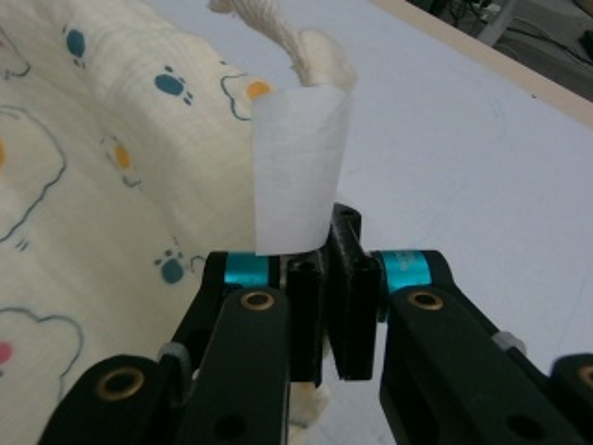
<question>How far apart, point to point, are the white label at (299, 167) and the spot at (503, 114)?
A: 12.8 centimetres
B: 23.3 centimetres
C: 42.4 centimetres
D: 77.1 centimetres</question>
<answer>B</answer>
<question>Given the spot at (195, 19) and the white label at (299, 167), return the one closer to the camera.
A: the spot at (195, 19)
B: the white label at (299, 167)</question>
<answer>B</answer>
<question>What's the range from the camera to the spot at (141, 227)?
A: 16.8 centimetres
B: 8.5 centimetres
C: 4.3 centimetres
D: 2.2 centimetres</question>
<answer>A</answer>
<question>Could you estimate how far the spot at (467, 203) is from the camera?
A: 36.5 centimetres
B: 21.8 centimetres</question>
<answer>B</answer>
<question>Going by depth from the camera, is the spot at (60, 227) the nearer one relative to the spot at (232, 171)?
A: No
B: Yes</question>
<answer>A</answer>
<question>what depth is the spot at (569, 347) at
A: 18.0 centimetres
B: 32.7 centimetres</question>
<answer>A</answer>
